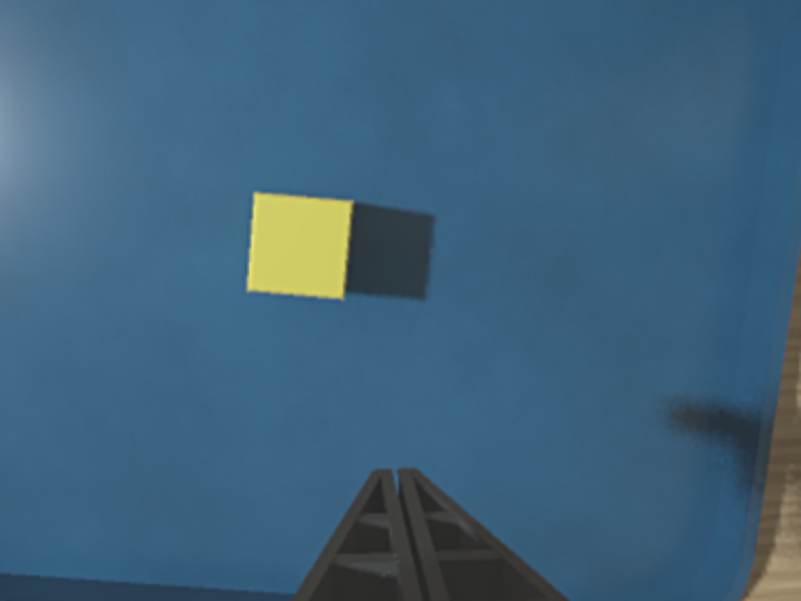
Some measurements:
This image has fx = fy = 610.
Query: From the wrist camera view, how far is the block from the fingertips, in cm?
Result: 8.7
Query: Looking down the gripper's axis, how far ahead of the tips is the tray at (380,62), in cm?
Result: 10.1
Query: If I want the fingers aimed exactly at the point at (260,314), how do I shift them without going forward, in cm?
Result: left: 3.7 / up: 1.6
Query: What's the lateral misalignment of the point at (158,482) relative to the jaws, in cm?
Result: left: 7.5
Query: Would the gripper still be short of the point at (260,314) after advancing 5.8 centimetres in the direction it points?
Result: Yes.
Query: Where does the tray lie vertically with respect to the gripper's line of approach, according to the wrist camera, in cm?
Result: up: 10.3
